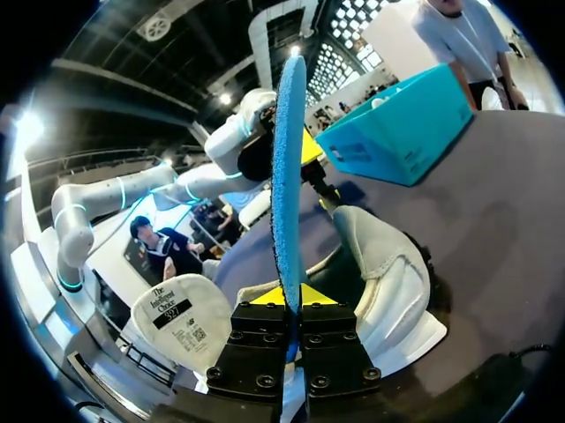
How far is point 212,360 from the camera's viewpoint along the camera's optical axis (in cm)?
11.0

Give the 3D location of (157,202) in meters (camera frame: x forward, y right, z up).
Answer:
(0.524, -0.484, 0.051)

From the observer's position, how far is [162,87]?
2952 millimetres

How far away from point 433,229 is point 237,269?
1.785ft

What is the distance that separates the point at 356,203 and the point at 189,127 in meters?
6.493

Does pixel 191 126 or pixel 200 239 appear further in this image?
pixel 191 126

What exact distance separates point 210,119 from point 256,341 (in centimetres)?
720.4

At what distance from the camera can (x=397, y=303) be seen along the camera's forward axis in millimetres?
87

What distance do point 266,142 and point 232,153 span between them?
6.03 inches

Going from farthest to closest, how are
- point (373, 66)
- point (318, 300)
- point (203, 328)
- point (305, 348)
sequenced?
point (373, 66) → point (203, 328) → point (318, 300) → point (305, 348)

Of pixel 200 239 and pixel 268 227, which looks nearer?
pixel 268 227

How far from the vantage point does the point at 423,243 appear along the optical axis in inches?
6.75

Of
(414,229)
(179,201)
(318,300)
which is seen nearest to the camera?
(318,300)

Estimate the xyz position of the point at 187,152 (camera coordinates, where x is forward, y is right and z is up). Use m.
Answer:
(5.852, -4.027, 2.400)

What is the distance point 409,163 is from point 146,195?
726 mm

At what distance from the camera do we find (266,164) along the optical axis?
0.837 ft

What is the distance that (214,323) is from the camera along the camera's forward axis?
0.120m

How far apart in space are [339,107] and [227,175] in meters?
6.903

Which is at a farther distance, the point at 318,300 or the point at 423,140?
the point at 423,140

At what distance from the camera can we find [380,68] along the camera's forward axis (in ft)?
13.335

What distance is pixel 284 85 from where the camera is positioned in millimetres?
66

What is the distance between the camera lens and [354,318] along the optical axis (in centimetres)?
7.1

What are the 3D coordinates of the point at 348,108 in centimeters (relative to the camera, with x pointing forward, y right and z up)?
(563.8, 190.1, 385.4)
